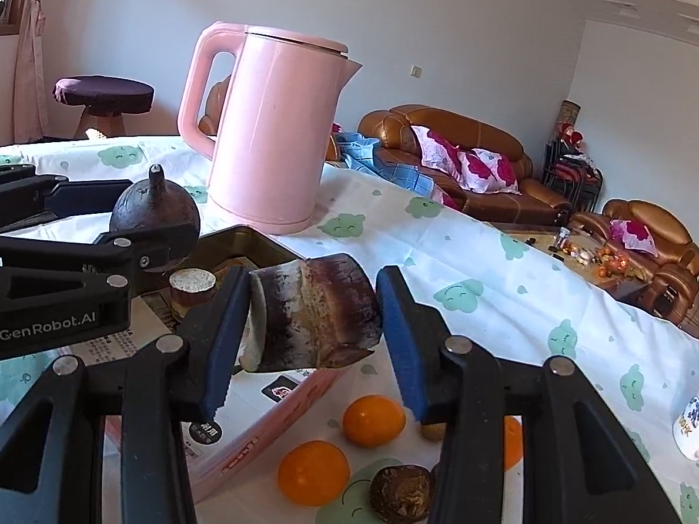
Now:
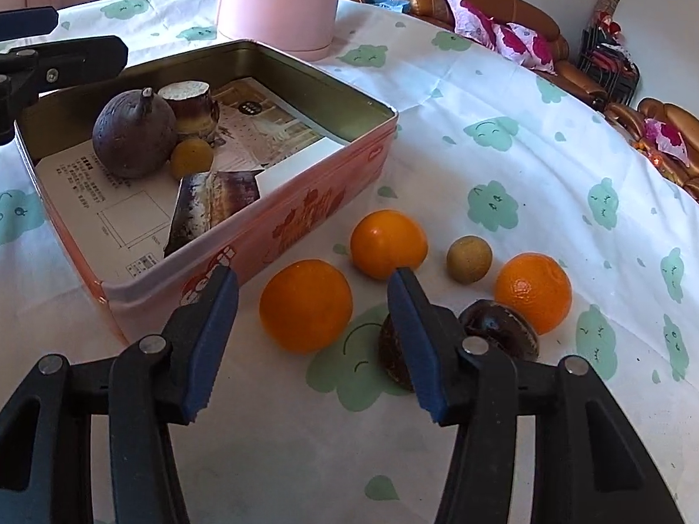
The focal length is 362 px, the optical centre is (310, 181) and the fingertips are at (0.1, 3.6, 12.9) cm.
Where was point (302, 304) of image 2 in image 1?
[314, 476]
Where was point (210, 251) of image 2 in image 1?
[242, 443]
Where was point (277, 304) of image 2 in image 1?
[290, 474]
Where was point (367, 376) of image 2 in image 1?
[362, 518]
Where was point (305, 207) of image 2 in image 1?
[307, 397]
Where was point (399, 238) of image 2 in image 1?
[382, 417]
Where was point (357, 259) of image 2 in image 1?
[348, 433]
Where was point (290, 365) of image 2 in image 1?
[302, 515]
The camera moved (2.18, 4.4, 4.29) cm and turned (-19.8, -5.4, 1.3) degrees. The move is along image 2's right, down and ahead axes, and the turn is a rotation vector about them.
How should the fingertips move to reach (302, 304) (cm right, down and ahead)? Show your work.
Same point in image 1: (314, 476)
Lens distortion: large, but it mostly cancels out here
With the camera's turn undone = (314, 476) rotated by (19.8, 5.4, -1.3) degrees = (349, 309)
Disparity in x = 349 - 302 = 47 px
Pixels from centre = 349 - 310 = 39 px
Depth = (focal length * move right - pixels from centre * move ahead) / disparity = (362 * 2.18 - 39 * 4.29) / 47 = (789.16 - 167.31) / 47 = 621.85 / 47 = 13.2 cm
Right of the camera ≈ -0.3 cm
Down from the camera ≈ 4.7 cm
Offset = (right, down, depth) - fingertips = (-0.3, 4.7, 13.2) - (0.1, 3.6, 12.9) = (-0.4, 1.1, 0.3) cm
Between the fingers? maybe
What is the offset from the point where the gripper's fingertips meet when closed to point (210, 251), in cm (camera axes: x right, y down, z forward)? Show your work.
Same point in image 1: (242, 443)
Lens distortion: too large to triangulate
Estimated depth ≈ 12.6 cm
Right of the camera = (x - centre x) * depth / focal length = (210 - 310) * 12.6 / 362 = -3.5 cm
Down from the camera = (y - centre y) * depth / focal length = (251 - 181) * 12.6 / 362 = 2.4 cm
Offset = (right, down, depth) - fingertips = (-3.5, 2.4, 12.6) - (0.1, 3.6, 12.9) = (-3.6, -1.2, -0.3) cm
Between the fingers? maybe
